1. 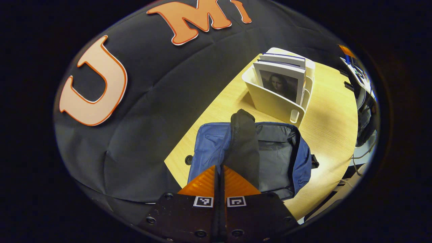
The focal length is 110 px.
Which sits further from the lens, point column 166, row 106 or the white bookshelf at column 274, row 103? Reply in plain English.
Of the white bookshelf at column 274, row 103 and point column 166, row 106, the one with the larger depth is point column 166, row 106.
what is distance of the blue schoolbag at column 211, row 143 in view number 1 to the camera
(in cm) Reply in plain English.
The depth of the blue schoolbag at column 211, row 143 in view number 1 is 37 cm.
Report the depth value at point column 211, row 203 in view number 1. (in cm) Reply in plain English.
Point column 211, row 203 in view number 1 has a depth from the camera of 6 cm.
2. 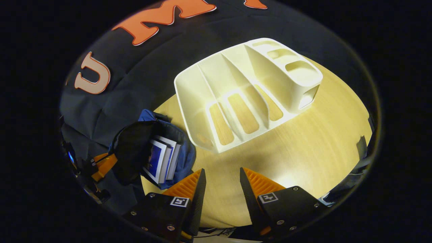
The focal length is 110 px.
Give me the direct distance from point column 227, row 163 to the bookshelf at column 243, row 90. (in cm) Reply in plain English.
Point column 227, row 163 and the bookshelf at column 243, row 90 are 28 cm apart.
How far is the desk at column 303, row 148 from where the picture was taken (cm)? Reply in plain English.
In camera coordinates, the desk at column 303, row 148 has a depth of 20 cm.
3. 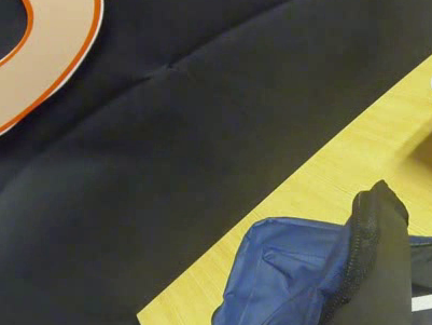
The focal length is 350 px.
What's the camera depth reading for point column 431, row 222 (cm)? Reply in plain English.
In camera coordinates, point column 431, row 222 has a depth of 40 cm.
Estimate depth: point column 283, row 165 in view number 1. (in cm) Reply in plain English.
The distance from the camera to point column 283, row 165 in view number 1 is 26 cm.
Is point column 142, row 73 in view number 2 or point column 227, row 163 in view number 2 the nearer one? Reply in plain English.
The nearer to the camera, of point column 142, row 73 in view number 2 and point column 227, row 163 in view number 2, is point column 227, row 163 in view number 2.
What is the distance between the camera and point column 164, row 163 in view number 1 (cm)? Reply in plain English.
From the lens, point column 164, row 163 in view number 1 is about 53 cm away.
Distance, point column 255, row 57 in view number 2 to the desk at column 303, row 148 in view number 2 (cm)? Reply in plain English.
The segment joining point column 255, row 57 in view number 2 and the desk at column 303, row 148 in view number 2 has a length of 30 cm.
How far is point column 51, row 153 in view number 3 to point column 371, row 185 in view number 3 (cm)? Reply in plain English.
The distance of point column 51, row 153 in view number 3 from point column 371, row 185 in view number 3 is about 46 cm.
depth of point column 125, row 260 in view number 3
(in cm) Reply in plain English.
Seen from the camera, point column 125, row 260 in view number 3 lies at a depth of 48 cm.
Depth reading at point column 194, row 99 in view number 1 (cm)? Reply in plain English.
As far as I can tell, point column 194, row 99 in view number 1 is 49 cm from the camera.
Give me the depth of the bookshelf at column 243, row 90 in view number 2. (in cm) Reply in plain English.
The distance from the camera to the bookshelf at column 243, row 90 in view number 2 is 36 cm.
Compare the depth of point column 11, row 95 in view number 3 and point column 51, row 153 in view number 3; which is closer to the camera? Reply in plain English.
Looking at point column 11, row 95 in view number 3 and point column 51, row 153 in view number 3, the camera sits closer to point column 11, row 95 in view number 3.
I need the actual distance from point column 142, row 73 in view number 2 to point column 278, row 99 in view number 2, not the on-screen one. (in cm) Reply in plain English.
The 3D distance between point column 142, row 73 in view number 2 and point column 278, row 99 in view number 2 comes to 55 cm.
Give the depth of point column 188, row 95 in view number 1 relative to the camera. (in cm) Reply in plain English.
Point column 188, row 95 in view number 1 appears at a camera distance of 45 cm.
